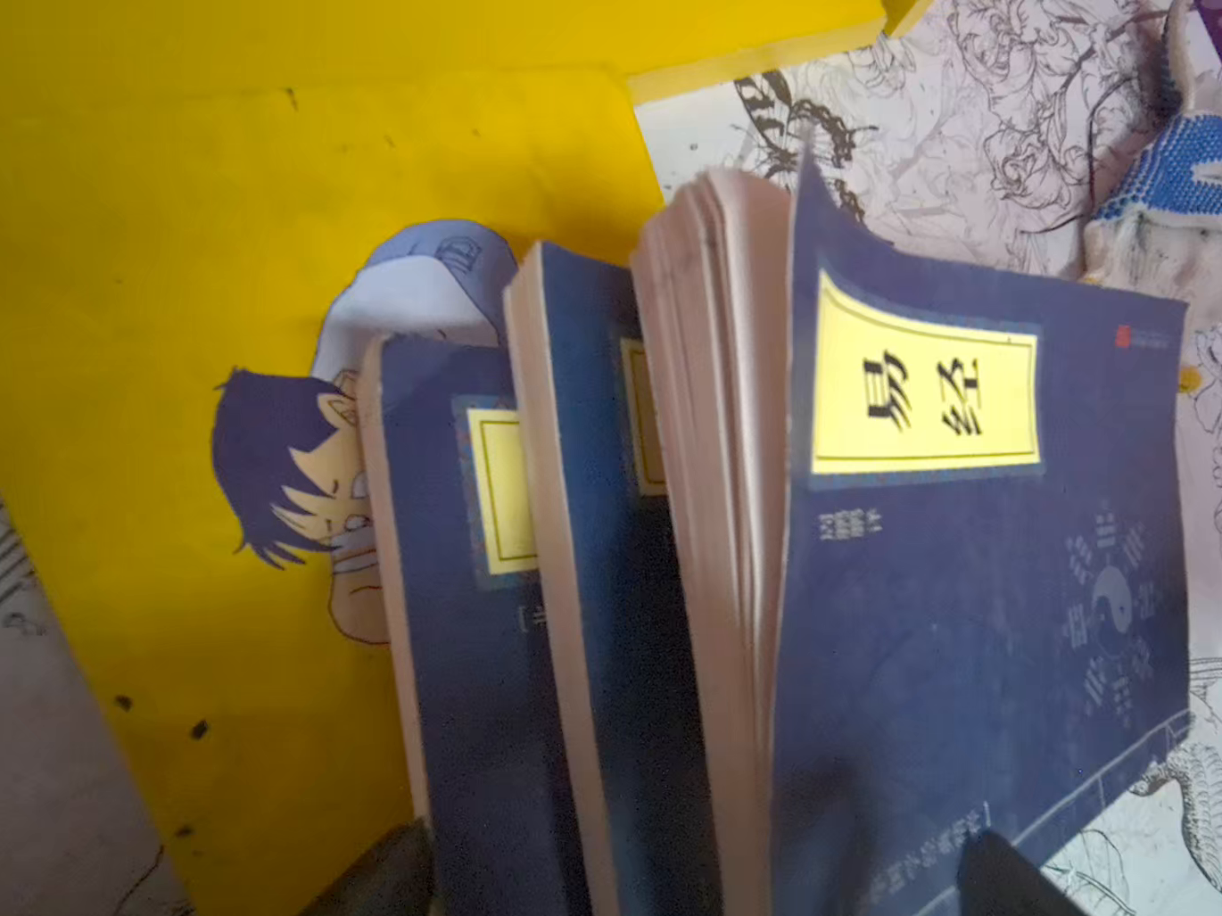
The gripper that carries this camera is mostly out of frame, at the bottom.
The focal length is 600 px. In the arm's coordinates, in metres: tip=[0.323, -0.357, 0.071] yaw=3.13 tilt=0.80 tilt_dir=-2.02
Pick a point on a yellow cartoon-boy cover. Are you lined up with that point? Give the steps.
Yellow cartoon-boy cover: pixel (240, 463)
Spot straight below the gripper: (659, 848)
Error right in the image ≈ -0.076 m
Error up in the image ≈ 0.065 m
Image right, in the arm's axes = (cos(yaw), sin(yaw)) = (cos(3.13), sin(3.13)) = (-1.000, 0.012)
Image up, in the arm's axes = (-sin(yaw), cos(yaw)) = (-0.012, -1.000)
Move = error right · image right + error up · image up = -0.076 · (-1.000, 0.012) + 0.065 · (-0.012, -1.000) = (0.075, -0.066) m
Goal = tip + move = (0.323, -0.357) + (0.075, -0.066) = (0.398, -0.423) m
Length of the move = √(0.075² + (-0.066)²) = 0.100 m
Lined up (within 0.02 m)? 0.100 ≥ 0.02, so no
